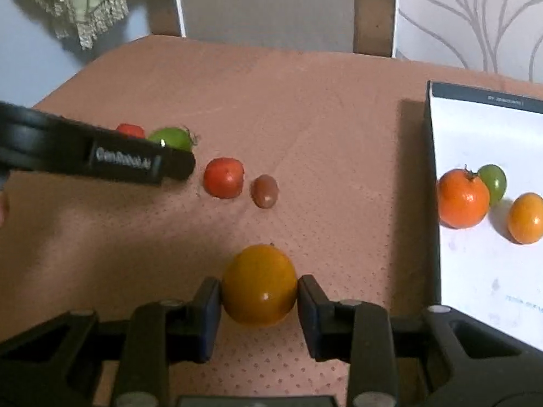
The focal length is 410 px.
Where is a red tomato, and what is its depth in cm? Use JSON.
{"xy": [224, 174], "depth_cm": 29.0}
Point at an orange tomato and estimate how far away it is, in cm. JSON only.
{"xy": [464, 197], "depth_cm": 23.9}
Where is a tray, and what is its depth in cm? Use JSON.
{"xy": [534, 290], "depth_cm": 21.0}
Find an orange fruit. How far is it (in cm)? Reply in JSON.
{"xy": [260, 280], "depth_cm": 13.3}
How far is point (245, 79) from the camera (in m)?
0.460
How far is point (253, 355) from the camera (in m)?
0.204
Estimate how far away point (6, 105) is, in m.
0.119
